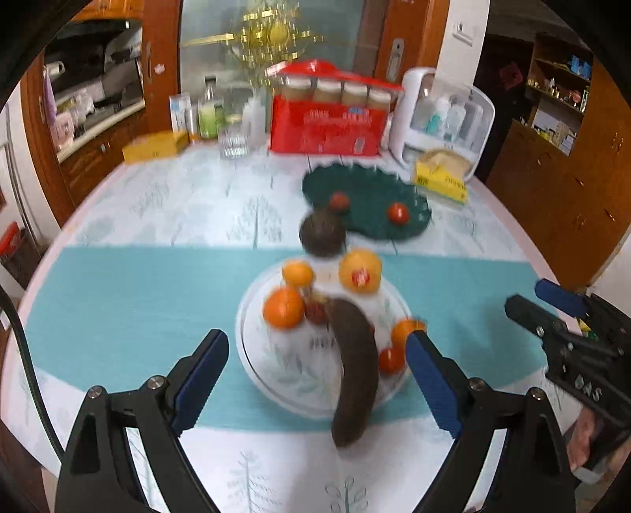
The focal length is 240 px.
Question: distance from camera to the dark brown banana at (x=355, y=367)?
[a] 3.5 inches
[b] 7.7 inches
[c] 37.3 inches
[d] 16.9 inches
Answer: b

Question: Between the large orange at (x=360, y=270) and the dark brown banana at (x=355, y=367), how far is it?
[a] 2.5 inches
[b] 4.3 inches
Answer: b

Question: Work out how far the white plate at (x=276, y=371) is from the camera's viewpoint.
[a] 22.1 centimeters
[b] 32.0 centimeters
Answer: a

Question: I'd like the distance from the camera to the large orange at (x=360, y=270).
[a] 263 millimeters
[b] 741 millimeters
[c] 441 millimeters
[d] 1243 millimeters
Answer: a

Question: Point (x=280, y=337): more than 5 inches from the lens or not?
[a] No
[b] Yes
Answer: b

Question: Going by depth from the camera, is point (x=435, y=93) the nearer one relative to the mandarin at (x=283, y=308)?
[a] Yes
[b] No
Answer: b

